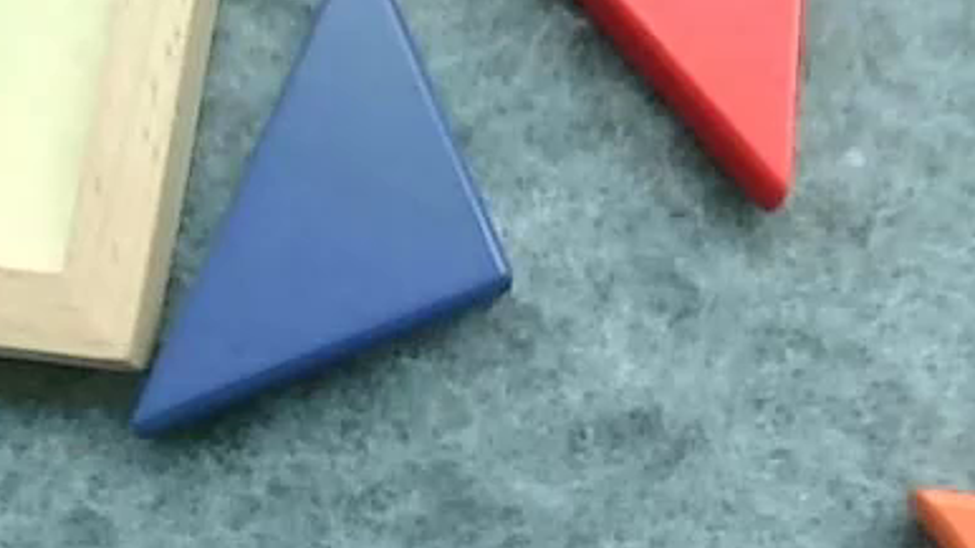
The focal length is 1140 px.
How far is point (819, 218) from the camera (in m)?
0.145
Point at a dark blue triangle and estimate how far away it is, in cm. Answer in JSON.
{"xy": [354, 241], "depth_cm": 13.4}
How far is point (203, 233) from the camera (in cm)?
14.3
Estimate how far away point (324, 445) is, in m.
0.140
